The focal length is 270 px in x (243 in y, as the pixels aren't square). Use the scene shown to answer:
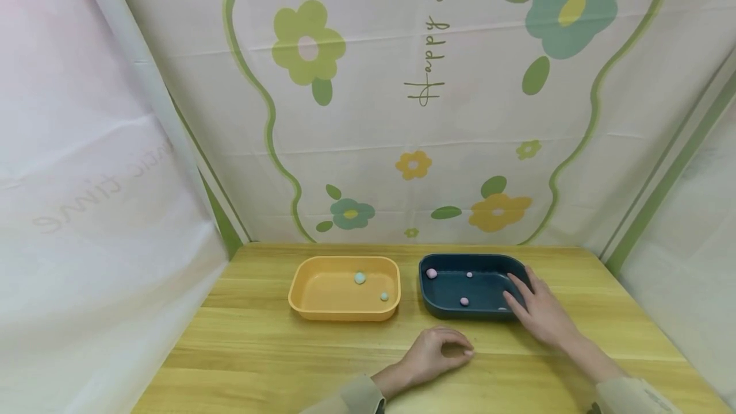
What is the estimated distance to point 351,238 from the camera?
2.596ft

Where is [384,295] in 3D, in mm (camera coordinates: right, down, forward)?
(38, 228, 626)

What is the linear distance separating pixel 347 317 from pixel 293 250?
0.30 m

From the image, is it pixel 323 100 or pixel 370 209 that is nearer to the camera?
pixel 323 100

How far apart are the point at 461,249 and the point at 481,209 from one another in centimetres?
15.1

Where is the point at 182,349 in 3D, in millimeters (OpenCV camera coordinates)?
(-389, 330, 557)

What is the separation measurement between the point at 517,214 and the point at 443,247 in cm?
21.6

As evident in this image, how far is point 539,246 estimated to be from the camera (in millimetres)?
758

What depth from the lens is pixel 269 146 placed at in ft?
1.93

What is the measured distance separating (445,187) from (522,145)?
186 millimetres

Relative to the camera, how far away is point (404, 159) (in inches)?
23.48

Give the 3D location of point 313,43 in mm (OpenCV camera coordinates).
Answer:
(-93, -305, 448)

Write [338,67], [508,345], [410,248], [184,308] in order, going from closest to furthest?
[338,67] → [508,345] → [184,308] → [410,248]

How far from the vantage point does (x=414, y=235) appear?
2.492ft

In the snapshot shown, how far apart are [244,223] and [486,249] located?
0.70 metres

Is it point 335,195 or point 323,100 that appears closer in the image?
point 323,100

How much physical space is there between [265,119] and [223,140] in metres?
0.13

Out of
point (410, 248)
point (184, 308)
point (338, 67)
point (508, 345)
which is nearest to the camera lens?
point (338, 67)

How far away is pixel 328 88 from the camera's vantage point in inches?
19.66

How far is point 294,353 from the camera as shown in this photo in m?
0.54

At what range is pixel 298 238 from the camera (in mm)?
808

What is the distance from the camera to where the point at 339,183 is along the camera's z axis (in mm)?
650

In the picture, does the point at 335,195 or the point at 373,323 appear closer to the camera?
the point at 373,323
